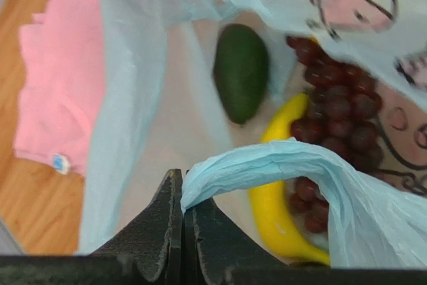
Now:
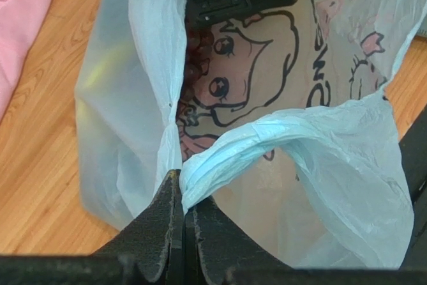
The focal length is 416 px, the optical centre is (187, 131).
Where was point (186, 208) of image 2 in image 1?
on the gripper
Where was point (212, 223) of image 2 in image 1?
on the gripper
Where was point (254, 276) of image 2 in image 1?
on the gripper
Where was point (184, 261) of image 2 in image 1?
on the gripper
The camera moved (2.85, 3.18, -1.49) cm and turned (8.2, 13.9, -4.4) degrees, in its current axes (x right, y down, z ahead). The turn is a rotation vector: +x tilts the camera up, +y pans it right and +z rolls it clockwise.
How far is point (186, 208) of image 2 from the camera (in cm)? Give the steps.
Match in image 1: it moves with the camera, so can't triangulate
Estimated depth ≈ 11.1 cm
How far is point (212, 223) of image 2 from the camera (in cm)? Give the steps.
Match in image 1: it moves with the camera, so can't triangulate
Estimated depth ≈ 10.0 cm
